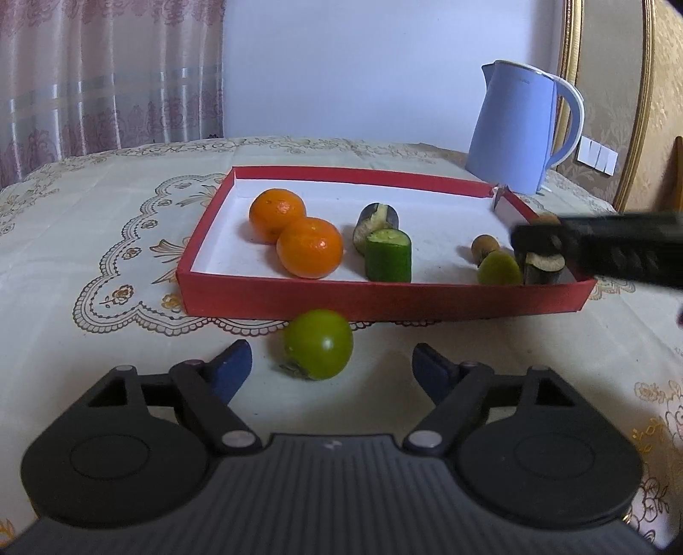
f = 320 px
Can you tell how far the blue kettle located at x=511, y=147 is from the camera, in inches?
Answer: The blue kettle located at x=511, y=147 sits about 17.9 inches away.
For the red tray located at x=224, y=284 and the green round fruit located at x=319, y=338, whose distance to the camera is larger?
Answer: That would be the red tray.
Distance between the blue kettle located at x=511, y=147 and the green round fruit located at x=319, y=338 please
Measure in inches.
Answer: Looks like 19.8 inches.
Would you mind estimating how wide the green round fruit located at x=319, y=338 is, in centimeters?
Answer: Probably around 3.3 centimeters.
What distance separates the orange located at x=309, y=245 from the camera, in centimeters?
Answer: About 20.4 centimeters.
